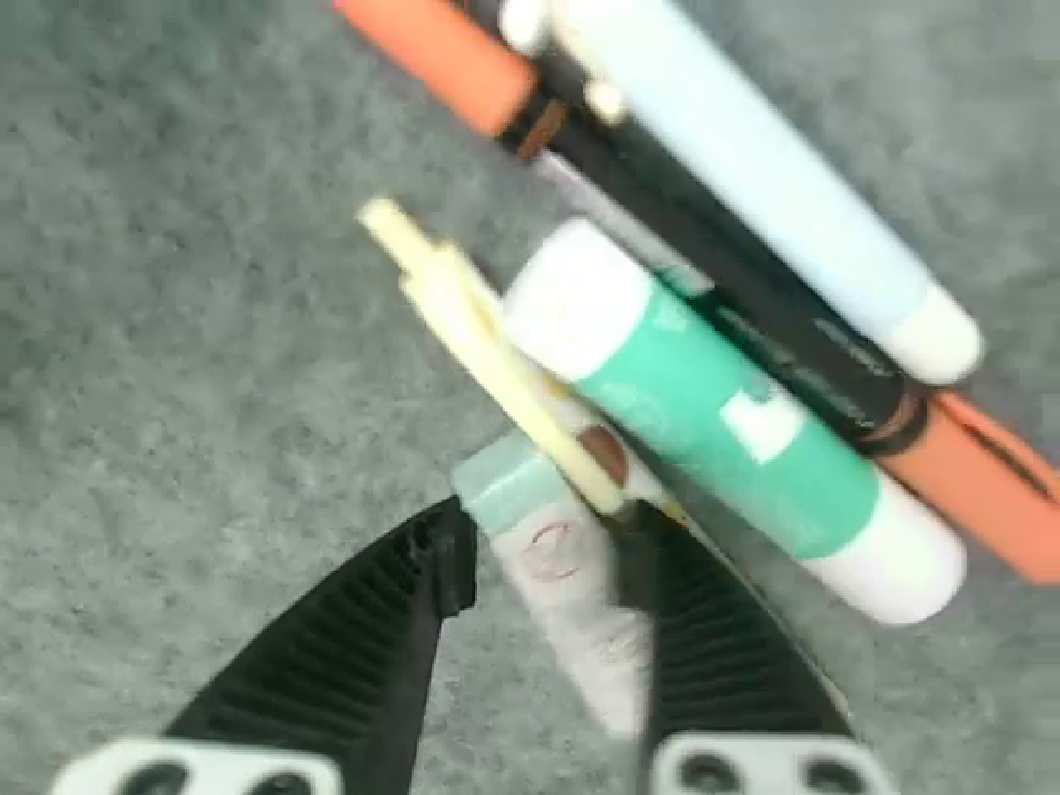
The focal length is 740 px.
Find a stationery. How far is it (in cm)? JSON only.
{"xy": [713, 406], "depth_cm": 9.6}
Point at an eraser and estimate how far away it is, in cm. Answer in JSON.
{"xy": [562, 583], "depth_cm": 11.8}
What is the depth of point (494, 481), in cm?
11.7
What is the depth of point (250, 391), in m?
0.124
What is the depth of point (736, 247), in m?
0.097
